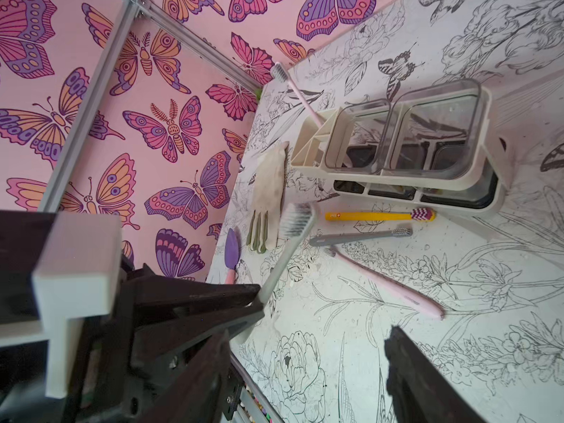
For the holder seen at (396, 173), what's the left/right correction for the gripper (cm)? right by 8.5
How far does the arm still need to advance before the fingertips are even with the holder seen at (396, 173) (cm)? 16.0
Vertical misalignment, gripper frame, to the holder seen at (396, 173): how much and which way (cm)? up by 1.1
